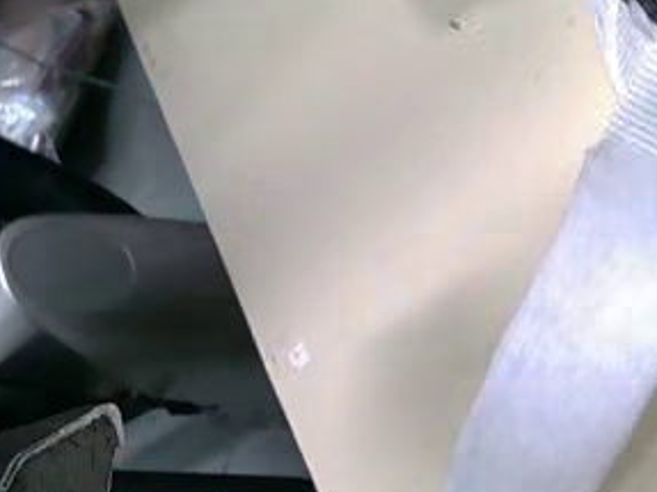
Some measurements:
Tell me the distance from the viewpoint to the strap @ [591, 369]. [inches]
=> 5.3 inches
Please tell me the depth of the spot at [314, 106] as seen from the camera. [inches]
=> 9.2 inches
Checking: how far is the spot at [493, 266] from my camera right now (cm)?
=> 19.4 centimeters
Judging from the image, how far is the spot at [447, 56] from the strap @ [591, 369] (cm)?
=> 10.9 centimeters
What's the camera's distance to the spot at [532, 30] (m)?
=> 0.214 meters
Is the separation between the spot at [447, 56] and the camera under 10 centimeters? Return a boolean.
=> false
